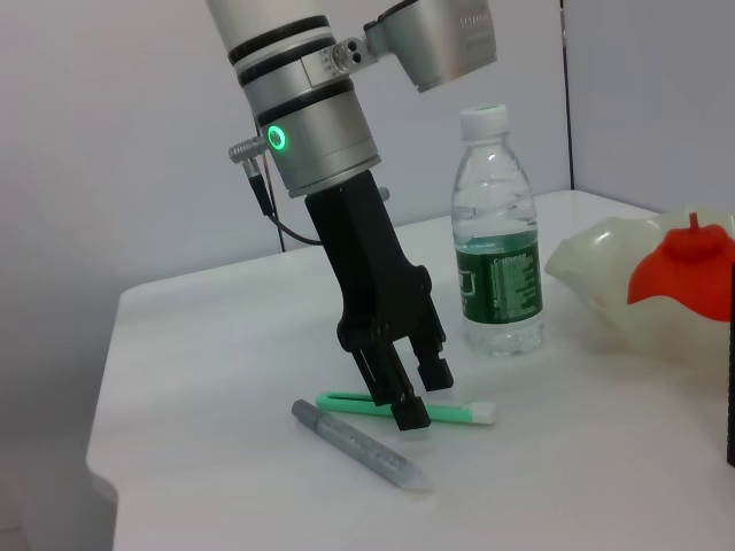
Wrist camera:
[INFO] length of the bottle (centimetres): 18
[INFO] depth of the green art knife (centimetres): 43
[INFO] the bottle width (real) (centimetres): 6
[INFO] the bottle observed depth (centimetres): 48
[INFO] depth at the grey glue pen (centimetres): 41
